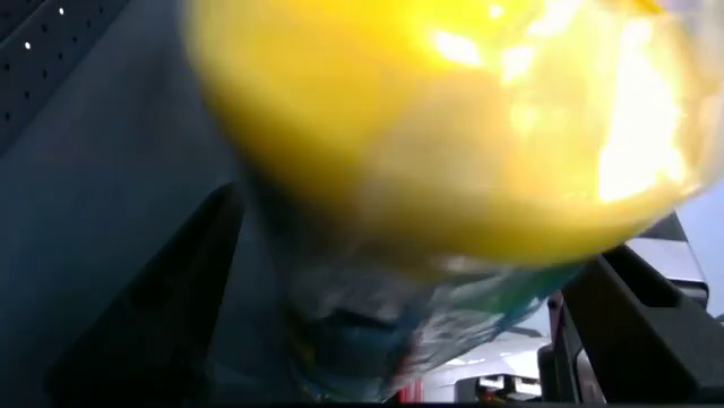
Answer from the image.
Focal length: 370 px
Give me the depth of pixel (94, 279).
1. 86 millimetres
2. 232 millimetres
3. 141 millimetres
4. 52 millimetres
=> 2.
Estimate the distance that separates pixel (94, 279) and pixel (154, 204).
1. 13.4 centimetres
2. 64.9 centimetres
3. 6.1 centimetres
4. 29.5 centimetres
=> 3.
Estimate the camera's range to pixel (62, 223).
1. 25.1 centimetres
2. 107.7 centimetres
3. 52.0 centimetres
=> 1.
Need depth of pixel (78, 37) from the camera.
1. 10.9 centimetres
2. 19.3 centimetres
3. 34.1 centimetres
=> 3.
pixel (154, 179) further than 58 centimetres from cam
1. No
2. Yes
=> 1.
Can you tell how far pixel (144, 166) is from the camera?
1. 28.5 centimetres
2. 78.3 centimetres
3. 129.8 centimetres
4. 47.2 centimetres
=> 1.
